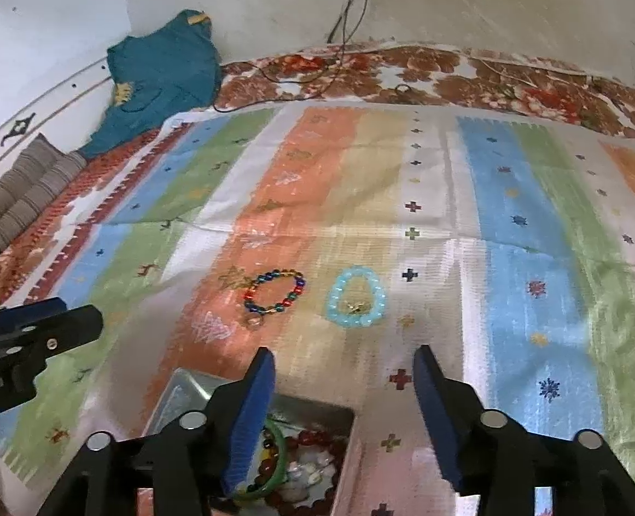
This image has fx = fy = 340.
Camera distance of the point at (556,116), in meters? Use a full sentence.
From the lens, the point at (556,116) is about 0.583 m away.
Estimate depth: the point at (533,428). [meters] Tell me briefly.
The point at (533,428) is at a depth of 0.202 m.
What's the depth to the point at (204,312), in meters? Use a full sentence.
The range from the camera to the point at (204,312) is 0.340 m.
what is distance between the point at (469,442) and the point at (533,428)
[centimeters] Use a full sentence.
The actual distance between the point at (469,442) and the point at (533,428) is close to 21.1 cm.
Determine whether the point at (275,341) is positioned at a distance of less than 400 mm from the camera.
Yes.
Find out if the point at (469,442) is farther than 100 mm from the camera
No.
